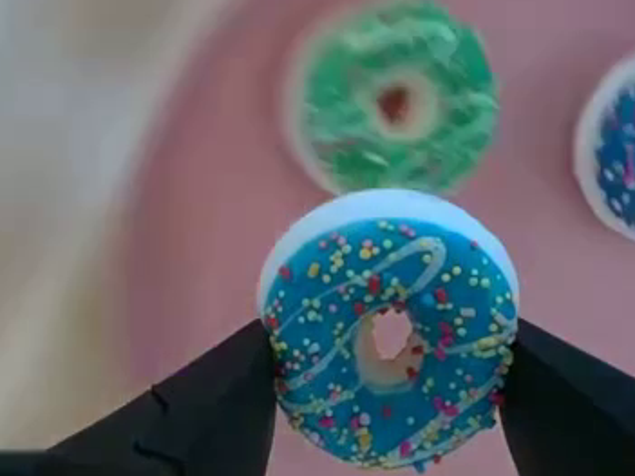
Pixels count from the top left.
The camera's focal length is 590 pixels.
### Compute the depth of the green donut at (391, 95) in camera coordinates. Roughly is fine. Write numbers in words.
Thirteen centimetres.

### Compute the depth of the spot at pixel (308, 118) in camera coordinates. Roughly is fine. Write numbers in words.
Thirteen centimetres.

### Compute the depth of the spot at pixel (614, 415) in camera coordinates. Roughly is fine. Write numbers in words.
Seven centimetres.

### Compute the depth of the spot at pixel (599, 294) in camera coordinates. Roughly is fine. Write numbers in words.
Sixteen centimetres.

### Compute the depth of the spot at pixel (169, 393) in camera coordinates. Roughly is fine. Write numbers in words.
Seven centimetres.

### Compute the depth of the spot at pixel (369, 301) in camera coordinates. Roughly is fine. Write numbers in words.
Nine centimetres.

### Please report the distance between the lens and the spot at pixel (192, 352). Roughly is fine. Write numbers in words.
Fourteen centimetres.

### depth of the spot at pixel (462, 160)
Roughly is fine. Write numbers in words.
Fourteen centimetres.

